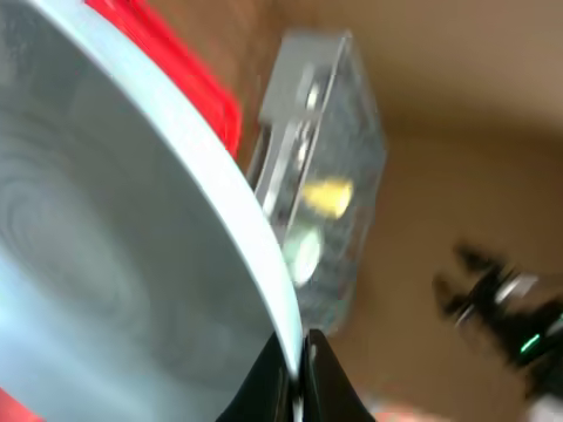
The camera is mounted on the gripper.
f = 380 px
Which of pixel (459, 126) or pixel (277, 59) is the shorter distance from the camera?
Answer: pixel (277, 59)
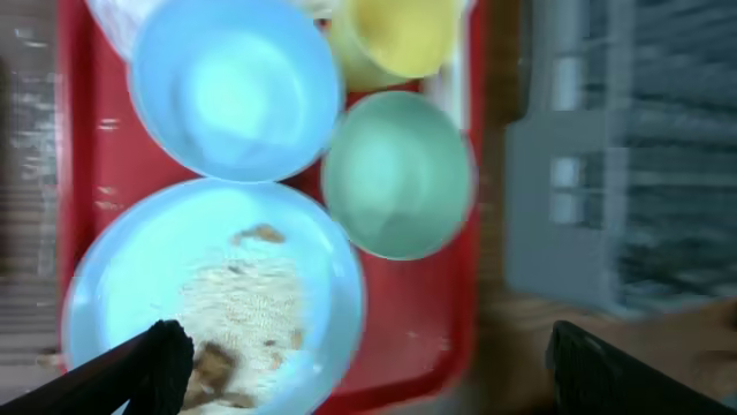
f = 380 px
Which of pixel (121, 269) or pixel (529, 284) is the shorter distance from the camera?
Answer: pixel (121, 269)
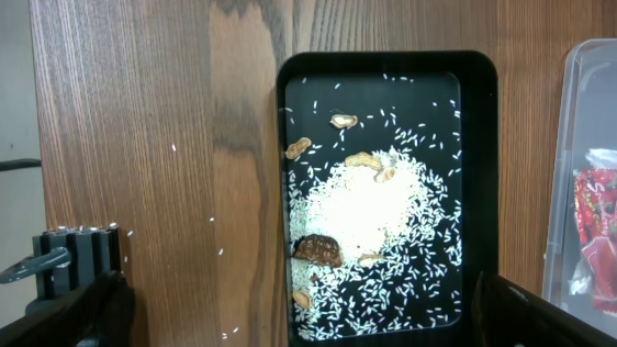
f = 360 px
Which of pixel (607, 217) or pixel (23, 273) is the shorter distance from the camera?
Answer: pixel (23, 273)
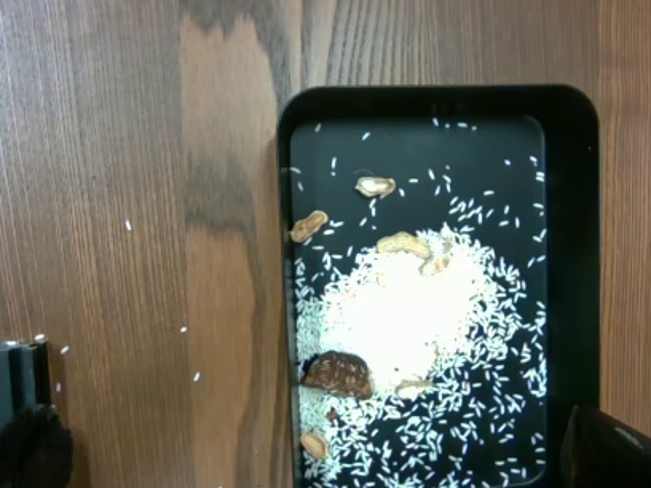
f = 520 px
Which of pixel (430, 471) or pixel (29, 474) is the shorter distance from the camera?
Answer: pixel (29, 474)
